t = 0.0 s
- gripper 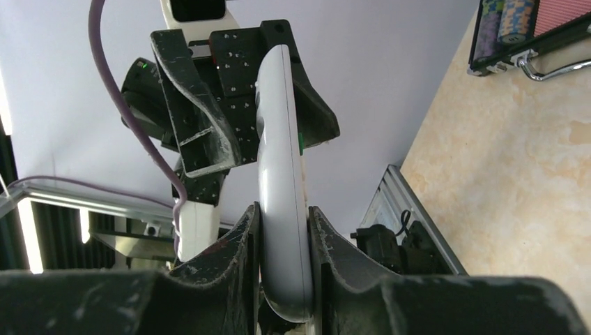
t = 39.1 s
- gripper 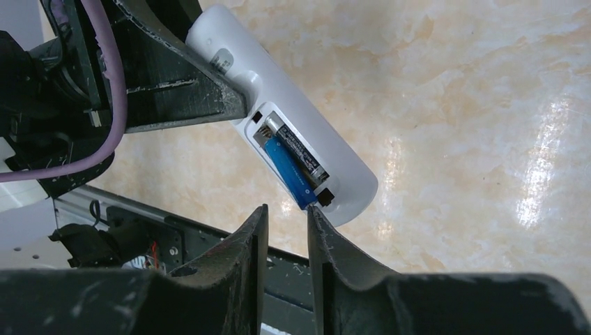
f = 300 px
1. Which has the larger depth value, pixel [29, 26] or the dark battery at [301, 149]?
pixel [29, 26]
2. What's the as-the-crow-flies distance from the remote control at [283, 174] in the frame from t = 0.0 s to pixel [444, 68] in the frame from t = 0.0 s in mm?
675 millimeters
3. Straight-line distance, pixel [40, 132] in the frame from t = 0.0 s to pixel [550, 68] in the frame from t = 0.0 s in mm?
989 millimeters
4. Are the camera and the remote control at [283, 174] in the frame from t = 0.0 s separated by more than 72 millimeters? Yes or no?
yes
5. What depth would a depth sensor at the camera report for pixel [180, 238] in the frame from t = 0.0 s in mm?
449 millimeters
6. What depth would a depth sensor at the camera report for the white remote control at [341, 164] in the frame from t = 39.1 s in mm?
152 millimeters
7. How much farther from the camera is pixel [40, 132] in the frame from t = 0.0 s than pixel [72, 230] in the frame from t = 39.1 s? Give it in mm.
279 millimeters
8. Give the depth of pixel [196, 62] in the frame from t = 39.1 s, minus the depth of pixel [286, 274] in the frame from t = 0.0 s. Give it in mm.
50 millimeters
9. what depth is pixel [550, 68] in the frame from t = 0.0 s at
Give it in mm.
388 millimeters
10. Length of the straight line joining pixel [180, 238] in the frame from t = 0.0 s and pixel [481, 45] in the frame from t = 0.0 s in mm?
548 millimeters
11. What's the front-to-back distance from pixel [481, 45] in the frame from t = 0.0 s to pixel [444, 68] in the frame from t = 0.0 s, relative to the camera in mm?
204 millimeters
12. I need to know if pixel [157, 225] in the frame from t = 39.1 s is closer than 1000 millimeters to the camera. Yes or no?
yes
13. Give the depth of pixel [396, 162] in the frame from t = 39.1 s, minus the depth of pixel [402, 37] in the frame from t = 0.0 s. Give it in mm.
-313 millimeters
